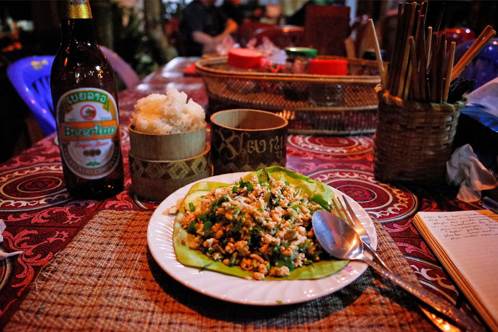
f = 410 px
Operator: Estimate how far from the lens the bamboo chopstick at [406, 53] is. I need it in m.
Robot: about 0.490 m
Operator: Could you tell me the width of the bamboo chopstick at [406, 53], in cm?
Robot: about 0.6 cm
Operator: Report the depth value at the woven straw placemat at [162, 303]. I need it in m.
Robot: about 0.335 m
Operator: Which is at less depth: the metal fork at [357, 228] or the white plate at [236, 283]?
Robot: the white plate
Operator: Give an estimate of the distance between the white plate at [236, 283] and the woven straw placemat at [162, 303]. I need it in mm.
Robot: about 64 mm
